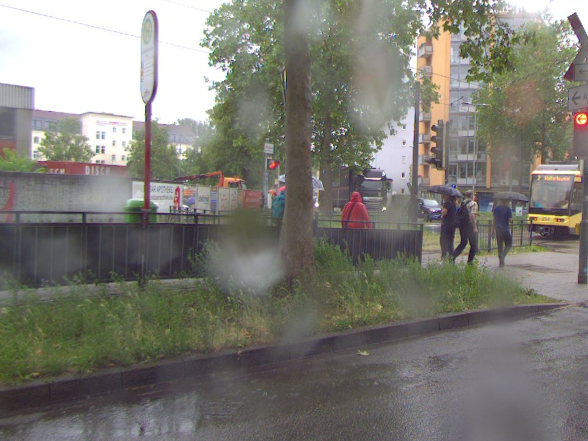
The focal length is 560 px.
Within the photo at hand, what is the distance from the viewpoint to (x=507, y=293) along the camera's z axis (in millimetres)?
8162

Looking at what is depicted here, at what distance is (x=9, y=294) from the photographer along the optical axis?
21.8 feet

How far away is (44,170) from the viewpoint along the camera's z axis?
17.8m

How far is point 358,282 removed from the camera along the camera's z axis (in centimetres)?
739

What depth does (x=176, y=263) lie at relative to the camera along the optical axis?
794 cm

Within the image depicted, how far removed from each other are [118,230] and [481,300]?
4.94 m

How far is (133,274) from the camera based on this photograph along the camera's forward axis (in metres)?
6.79

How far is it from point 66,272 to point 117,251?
0.69m

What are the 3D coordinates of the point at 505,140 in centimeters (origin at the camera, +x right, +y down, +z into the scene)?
(2098, -760, 5321)

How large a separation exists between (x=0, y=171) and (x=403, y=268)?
1288cm

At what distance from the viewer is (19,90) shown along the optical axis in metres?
22.0

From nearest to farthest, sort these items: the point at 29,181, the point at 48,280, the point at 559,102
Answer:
the point at 48,280
the point at 559,102
the point at 29,181

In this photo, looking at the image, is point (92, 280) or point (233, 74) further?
point (233, 74)

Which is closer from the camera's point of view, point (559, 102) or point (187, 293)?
point (187, 293)

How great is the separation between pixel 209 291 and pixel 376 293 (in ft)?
7.02

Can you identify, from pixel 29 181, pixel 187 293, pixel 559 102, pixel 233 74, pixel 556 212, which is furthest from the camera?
pixel 233 74

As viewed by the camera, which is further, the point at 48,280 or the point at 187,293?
the point at 187,293

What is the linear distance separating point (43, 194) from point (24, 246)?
1181 centimetres

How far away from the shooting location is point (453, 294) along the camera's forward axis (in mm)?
7652

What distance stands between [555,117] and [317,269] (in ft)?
19.8

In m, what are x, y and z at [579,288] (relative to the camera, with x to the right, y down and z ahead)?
(4.84, 1.11, 9.02)

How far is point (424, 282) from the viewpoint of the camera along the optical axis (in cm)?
813

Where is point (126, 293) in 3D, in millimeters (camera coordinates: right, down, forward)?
(-1775, 752, 6388)
